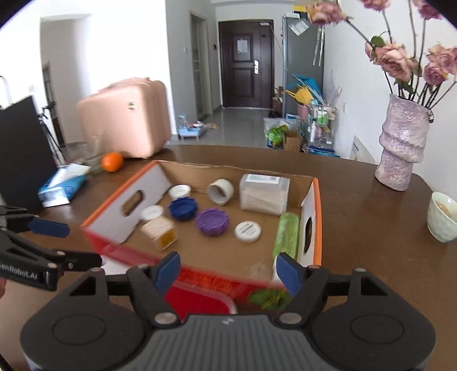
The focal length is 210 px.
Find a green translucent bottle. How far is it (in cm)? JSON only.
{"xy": [286, 241], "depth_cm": 28.8}
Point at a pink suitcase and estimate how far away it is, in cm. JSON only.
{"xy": [127, 114], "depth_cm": 49.9}
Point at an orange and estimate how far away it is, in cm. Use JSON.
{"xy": [111, 161], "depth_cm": 52.6}
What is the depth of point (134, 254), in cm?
23.5
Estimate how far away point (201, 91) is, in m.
3.435
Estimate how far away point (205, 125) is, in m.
3.092
